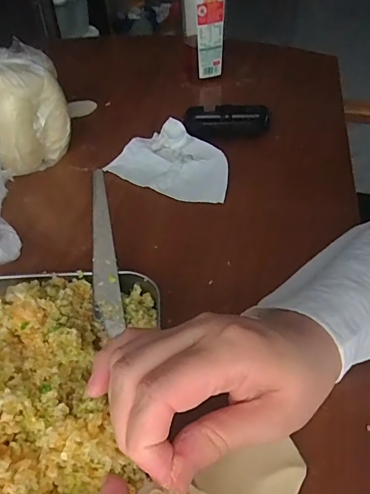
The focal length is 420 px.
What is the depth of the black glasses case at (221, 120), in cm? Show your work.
Edges: (183, 124), (270, 120)
Physical size ≈ 11.6 cm
Apparent size = √((270 − 183)² + (124 − 120)²) = 87 px
Depth = focal length × physical size / apparent size = 420 × 11.6 / 87 = 56.0 cm
